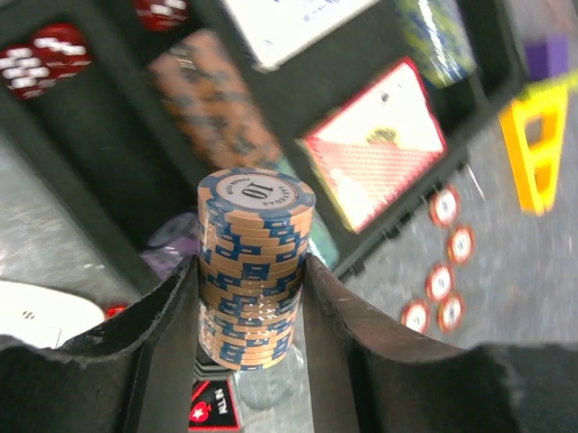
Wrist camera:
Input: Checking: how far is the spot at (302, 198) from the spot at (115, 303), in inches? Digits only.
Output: 6.4
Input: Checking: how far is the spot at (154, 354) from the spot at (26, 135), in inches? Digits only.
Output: 5.3
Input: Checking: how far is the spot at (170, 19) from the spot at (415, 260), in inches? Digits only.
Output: 11.4
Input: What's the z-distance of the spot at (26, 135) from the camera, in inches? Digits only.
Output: 6.0
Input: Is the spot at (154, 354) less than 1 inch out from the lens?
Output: no
